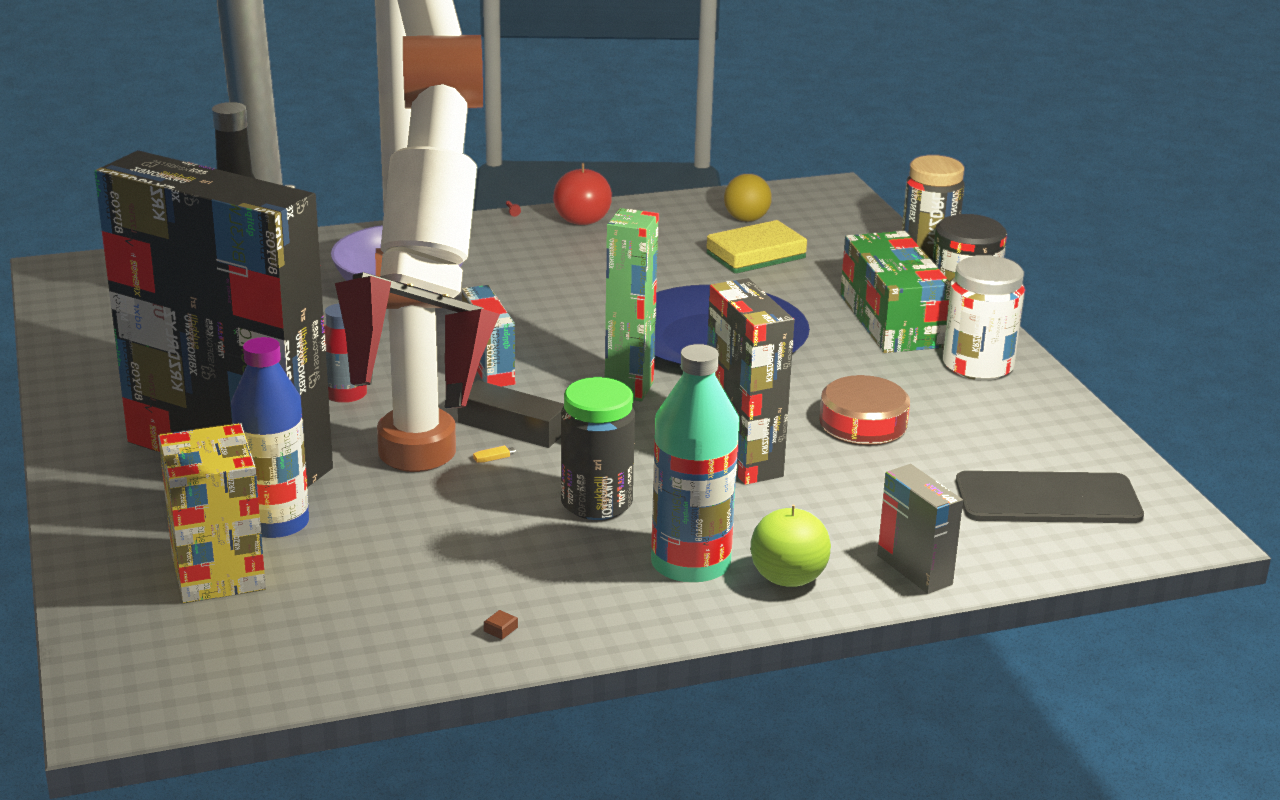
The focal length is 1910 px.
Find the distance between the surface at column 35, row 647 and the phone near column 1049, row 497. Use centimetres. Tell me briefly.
Somewhere around 180 cm.
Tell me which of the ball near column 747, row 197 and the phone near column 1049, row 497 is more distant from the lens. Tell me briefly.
My answer is the ball.
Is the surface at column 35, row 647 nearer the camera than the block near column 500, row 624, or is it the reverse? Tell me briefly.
The block near column 500, row 624 is closer to the camera.
